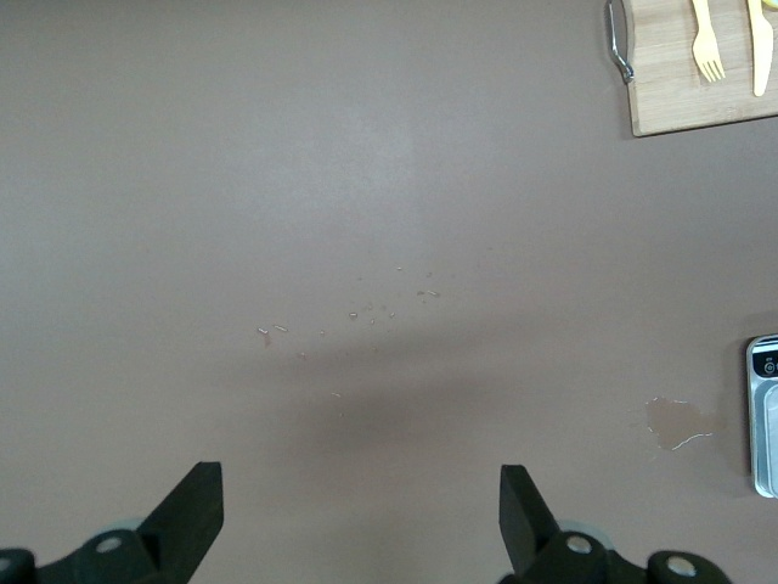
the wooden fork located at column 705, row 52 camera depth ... 0.517 m
